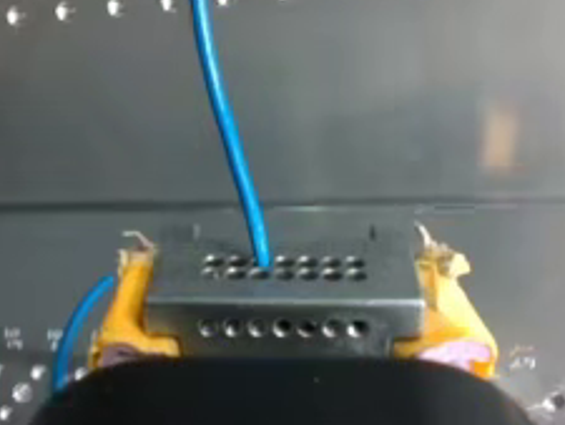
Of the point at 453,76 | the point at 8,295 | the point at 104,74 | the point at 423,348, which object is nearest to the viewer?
the point at 423,348

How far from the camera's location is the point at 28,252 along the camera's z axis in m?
0.319

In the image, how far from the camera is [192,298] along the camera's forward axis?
117 mm

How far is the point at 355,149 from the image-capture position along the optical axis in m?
0.269

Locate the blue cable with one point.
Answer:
[217,86]

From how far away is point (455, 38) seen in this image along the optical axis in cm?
25.1

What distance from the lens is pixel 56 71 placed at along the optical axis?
0.970 feet

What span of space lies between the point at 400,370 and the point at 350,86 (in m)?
0.188

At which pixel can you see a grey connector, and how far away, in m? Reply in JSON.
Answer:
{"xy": [279, 275], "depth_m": 0.122}

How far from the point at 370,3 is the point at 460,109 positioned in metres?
0.046

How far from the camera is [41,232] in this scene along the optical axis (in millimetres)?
315

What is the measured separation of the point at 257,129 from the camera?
278 mm

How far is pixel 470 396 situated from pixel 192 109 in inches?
8.46

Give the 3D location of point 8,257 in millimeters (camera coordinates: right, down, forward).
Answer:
(-116, 19, 323)

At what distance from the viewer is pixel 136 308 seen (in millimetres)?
122

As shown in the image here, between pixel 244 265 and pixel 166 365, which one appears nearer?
pixel 166 365

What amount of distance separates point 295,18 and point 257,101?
0.104 feet

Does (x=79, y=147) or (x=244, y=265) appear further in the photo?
(x=79, y=147)

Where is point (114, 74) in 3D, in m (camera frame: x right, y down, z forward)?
(-0.064, -0.052, 0.289)
